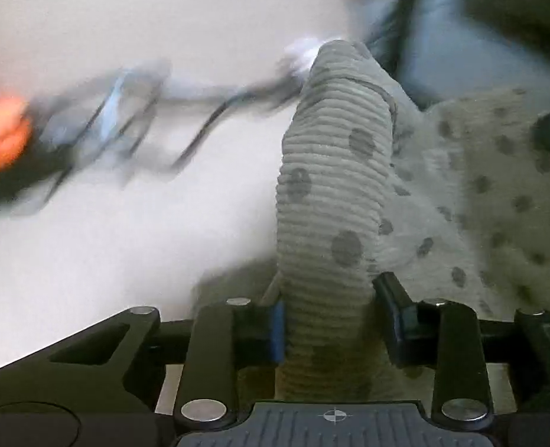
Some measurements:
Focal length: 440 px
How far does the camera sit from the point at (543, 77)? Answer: 0.347 meters.
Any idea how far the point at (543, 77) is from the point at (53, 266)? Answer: 0.458 meters.
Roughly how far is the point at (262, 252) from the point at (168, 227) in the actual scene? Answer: 0.077 meters.
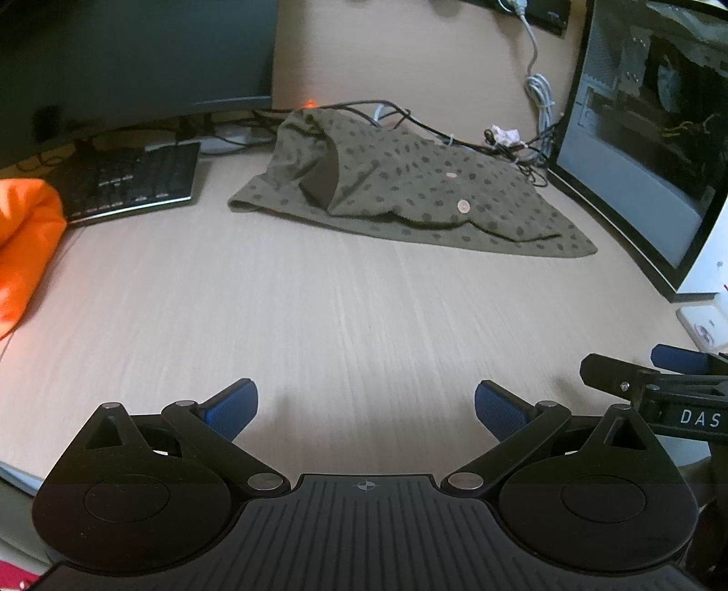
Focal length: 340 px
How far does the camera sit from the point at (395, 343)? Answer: 0.224 meters.
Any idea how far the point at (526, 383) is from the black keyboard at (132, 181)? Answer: 0.458 meters.
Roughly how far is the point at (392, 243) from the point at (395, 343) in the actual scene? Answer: 0.118 meters.
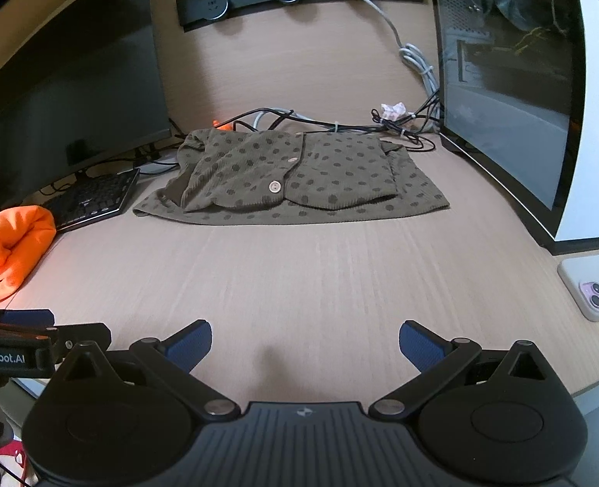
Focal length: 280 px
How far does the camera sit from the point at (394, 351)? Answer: 0.170 meters.
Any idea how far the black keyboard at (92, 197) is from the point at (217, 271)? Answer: 0.399 meters.
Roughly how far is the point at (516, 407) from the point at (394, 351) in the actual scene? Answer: 0.132 meters.
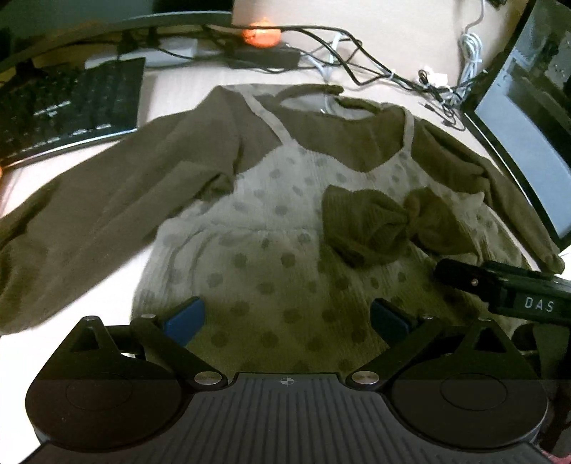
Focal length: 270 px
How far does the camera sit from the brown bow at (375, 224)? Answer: 0.193 meters.
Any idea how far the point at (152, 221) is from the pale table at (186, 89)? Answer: 0.208 meters.
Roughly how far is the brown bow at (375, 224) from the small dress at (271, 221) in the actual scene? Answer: 0.078 meters.
